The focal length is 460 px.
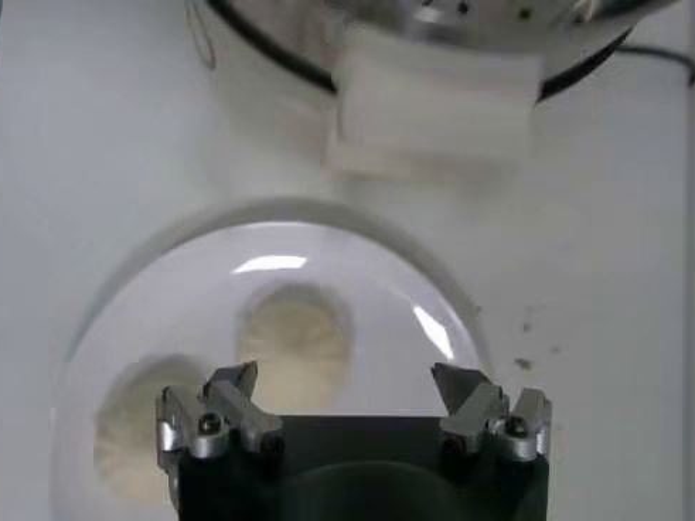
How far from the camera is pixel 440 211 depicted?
1.286 ft

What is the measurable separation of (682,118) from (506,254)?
222 millimetres

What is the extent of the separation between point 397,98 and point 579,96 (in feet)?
1.062

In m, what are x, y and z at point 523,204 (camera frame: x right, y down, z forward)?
(0.150, -0.048, 0.406)

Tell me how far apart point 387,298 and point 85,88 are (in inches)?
11.34

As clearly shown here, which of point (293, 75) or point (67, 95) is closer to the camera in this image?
point (293, 75)

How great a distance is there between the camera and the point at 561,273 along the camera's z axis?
40.5cm

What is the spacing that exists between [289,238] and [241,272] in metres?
0.044

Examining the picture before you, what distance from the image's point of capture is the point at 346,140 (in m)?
0.182

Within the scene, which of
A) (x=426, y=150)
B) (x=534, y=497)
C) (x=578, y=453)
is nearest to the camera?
(x=534, y=497)

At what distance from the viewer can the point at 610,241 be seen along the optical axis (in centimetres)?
41.6

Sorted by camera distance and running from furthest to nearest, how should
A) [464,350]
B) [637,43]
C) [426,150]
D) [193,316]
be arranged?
1. [637,43]
2. [464,350]
3. [193,316]
4. [426,150]

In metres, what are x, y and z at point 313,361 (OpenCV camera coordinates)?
(-0.027, 0.078, 0.354)

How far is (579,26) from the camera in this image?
6.85 inches

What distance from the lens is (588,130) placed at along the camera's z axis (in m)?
0.425

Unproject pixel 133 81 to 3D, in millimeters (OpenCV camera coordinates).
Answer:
(-171, -143, 360)

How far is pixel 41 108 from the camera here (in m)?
0.346

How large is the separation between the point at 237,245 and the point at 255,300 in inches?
1.74

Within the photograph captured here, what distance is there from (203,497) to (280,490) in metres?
0.021

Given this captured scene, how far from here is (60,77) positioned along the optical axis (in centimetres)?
35.1

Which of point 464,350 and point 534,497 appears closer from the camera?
point 534,497

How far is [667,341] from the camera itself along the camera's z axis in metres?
0.414

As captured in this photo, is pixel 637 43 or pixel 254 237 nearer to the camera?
pixel 254 237
